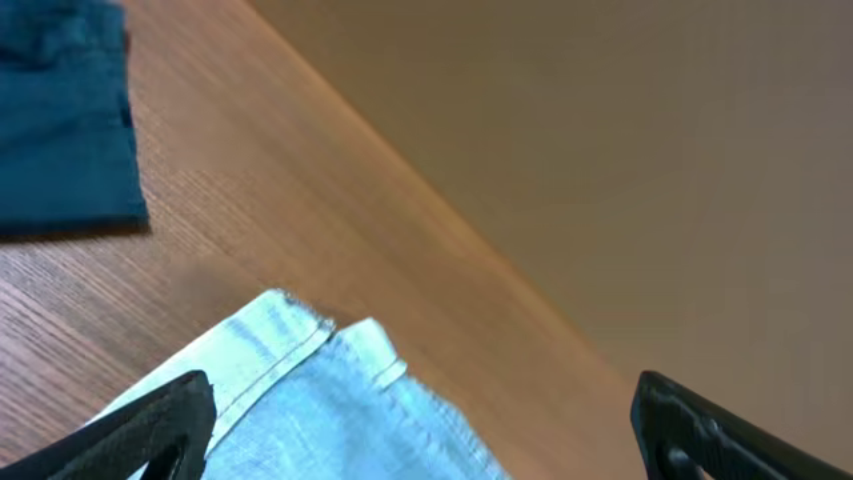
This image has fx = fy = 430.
1. Left or right of the claw is the navy garment at (x=69, y=174)? Tell me briefly.
Left.
2. How far in front of the tool tip does the navy garment at (x=69, y=174) sit along the gripper's axis, ignoring sideways offset? Roughly is fine. Tell me briefly.
11 cm in the pointing direction.
3. Up or down, in the image from the gripper's camera, to point the fingers at the navy garment at (x=69, y=174)? Answer in a sentence.
That's a move up.
